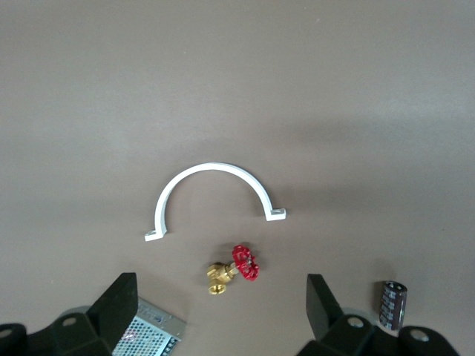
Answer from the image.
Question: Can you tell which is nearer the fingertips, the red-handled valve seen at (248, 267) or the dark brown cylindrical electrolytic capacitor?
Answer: the red-handled valve

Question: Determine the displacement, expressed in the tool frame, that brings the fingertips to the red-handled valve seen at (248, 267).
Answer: right: 2.1 cm, down: 7.1 cm, forward: 21.2 cm

